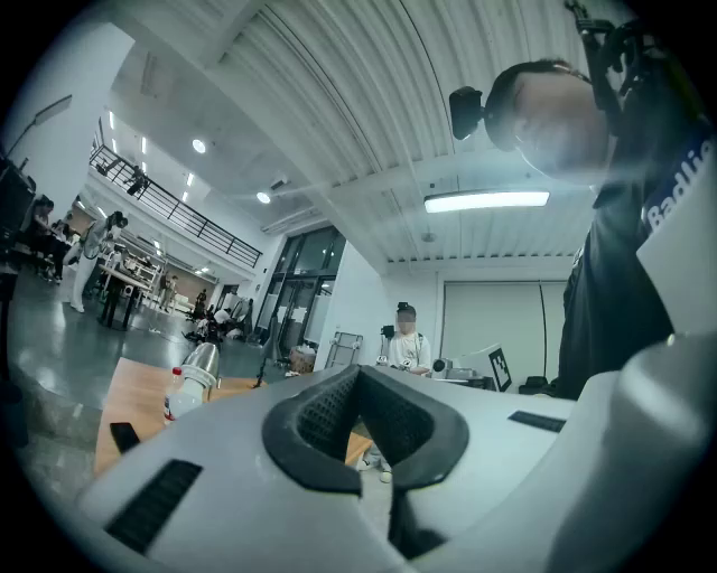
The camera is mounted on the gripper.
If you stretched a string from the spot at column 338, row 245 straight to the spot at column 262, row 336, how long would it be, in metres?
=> 3.86 meters.
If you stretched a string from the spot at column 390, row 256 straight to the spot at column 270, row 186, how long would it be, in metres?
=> 4.42 meters.
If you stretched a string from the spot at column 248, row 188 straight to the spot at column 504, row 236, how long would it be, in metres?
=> 7.03 meters.
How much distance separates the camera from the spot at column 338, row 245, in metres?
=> 5.04 meters.
